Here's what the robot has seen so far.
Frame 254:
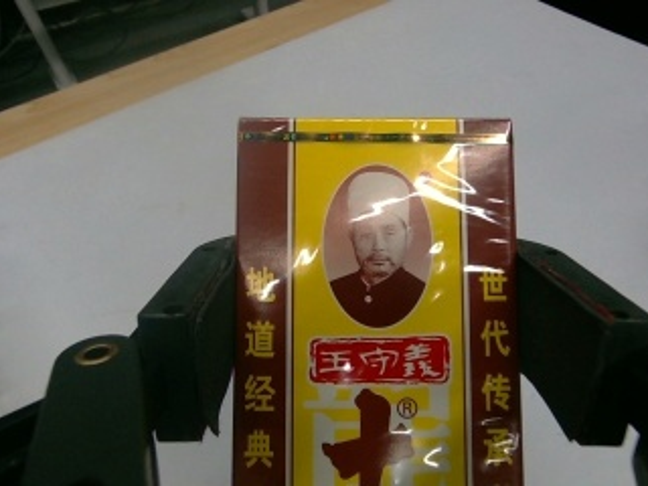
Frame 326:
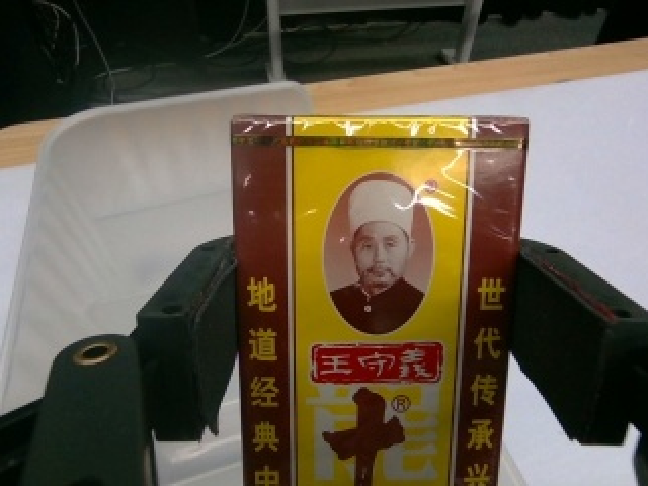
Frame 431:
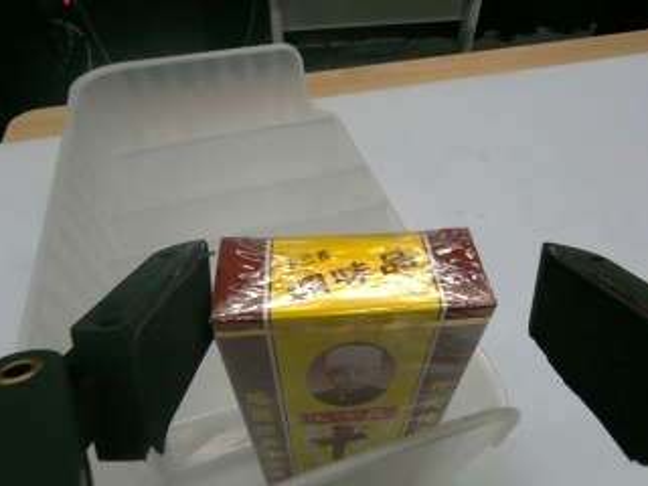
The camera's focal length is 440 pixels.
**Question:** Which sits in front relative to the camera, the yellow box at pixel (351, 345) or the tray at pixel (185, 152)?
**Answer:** The yellow box

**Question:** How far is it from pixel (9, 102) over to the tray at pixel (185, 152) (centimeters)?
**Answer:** 156.7 cm

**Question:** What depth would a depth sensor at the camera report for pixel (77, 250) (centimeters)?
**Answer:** 16.8 cm

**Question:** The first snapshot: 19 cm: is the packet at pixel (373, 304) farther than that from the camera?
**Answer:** No

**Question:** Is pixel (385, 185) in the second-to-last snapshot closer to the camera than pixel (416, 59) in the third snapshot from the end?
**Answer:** Yes

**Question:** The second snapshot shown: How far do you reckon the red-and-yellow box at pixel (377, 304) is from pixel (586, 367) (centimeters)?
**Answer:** 3.7 cm

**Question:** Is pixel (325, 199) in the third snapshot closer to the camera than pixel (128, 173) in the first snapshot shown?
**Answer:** Yes

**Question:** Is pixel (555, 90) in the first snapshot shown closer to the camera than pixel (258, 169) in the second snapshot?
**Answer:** No

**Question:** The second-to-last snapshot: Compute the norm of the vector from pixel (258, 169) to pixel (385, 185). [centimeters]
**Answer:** 2.5 cm

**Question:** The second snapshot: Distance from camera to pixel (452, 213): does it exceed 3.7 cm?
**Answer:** Yes

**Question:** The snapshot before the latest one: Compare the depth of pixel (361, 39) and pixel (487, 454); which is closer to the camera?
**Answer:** Pixel (487, 454)

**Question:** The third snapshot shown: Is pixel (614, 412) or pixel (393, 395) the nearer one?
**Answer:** Pixel (614, 412)

